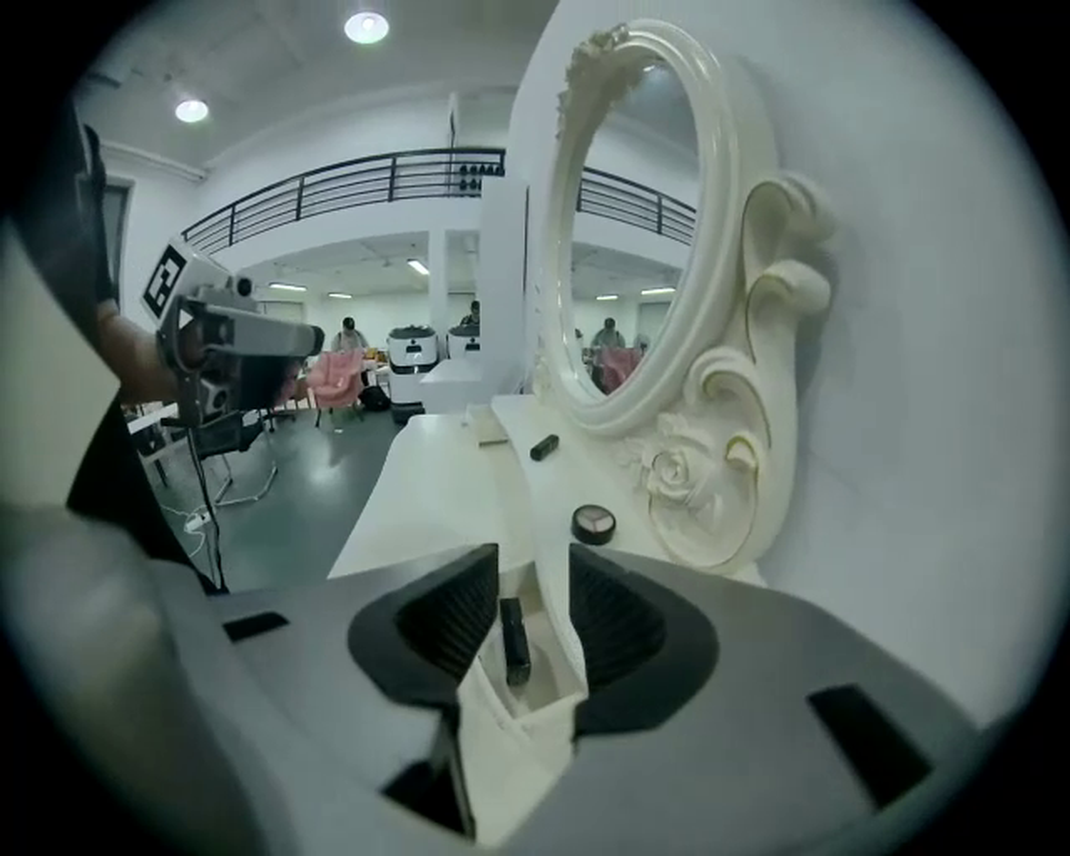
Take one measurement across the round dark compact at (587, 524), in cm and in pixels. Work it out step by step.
Real size ≈ 4.7 cm
Edges: (572, 524), (616, 524)
Size in pixels = 616 − 572 = 44 px
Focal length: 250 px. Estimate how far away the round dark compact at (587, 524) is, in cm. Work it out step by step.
Distance = focal length × real size / size in pixels = 250 × 4.7 / 44 = 26.7 cm
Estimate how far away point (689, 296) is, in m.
0.177
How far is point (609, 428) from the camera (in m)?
0.335
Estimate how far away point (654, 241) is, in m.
2.307
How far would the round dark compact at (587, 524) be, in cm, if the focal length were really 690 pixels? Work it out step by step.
Distance = focal length × real size / size in pixels = 690 × 4.7 / 44 = 73.7 cm
